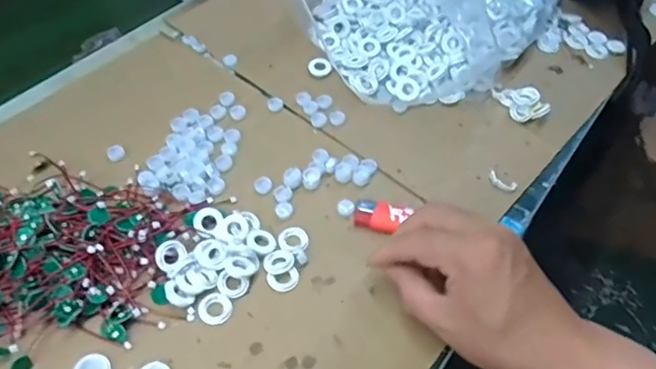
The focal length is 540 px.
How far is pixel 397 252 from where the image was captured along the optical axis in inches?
14.29

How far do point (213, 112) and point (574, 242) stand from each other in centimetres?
103.5

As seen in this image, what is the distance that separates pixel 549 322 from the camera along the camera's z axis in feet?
1.068

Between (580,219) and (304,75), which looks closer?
(304,75)

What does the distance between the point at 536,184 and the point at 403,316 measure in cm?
18.0

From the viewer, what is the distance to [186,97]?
20.22 inches

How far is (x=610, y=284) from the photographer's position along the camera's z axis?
1.245 m

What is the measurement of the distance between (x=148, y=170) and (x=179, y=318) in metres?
0.139

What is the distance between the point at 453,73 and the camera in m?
0.537

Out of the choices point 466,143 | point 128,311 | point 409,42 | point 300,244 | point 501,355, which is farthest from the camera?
point 409,42

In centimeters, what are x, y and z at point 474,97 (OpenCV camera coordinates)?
(14.4, -8.6, 52.9)

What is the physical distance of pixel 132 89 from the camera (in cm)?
51.5

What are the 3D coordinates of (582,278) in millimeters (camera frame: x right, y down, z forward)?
(582, 215, 1229)

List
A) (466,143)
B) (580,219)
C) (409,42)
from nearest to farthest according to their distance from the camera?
(466,143) < (409,42) < (580,219)

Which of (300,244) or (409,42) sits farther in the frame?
(409,42)

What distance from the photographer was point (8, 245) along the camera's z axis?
14.91 inches

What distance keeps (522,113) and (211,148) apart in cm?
29.2

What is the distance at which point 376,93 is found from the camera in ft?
1.712

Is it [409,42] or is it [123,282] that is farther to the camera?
[409,42]

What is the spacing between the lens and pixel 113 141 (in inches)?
18.59

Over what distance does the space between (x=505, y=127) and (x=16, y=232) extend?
1.381 ft

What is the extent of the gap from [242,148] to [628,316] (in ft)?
3.592

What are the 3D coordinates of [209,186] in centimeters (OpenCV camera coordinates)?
(-9.8, 0.2, 44.4)
